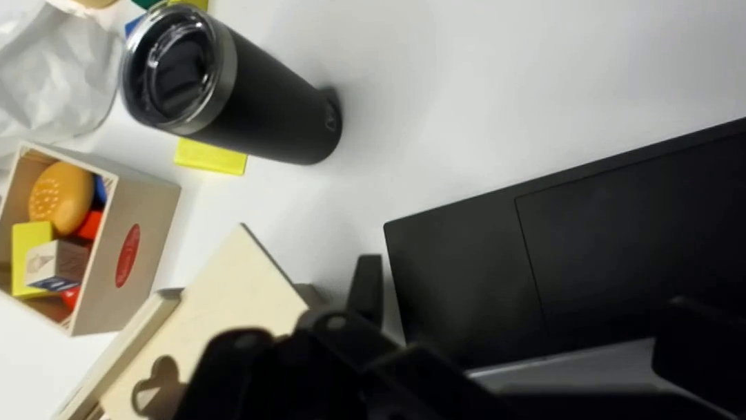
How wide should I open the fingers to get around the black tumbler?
6.4 cm

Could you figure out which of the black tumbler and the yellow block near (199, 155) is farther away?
The yellow block

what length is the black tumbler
14.7 cm

